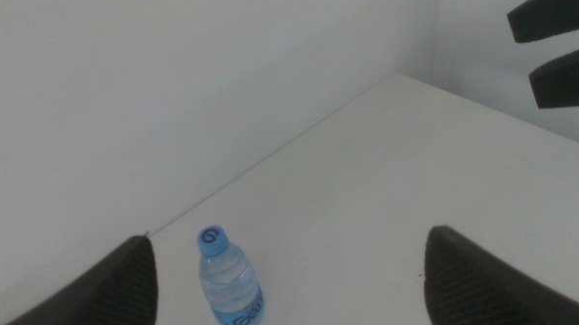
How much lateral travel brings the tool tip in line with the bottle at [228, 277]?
57mm to the left
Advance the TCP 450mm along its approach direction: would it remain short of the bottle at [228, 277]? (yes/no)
No
